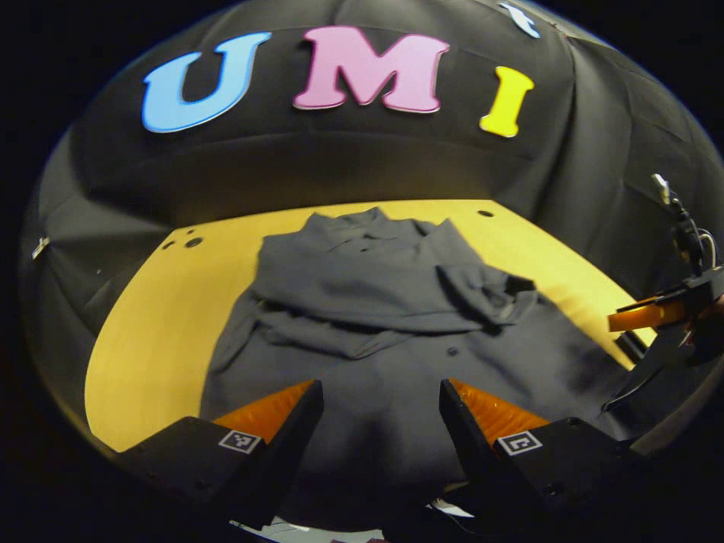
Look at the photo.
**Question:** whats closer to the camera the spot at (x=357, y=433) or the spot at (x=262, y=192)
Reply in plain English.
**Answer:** The closer one is the spot at (x=357, y=433).

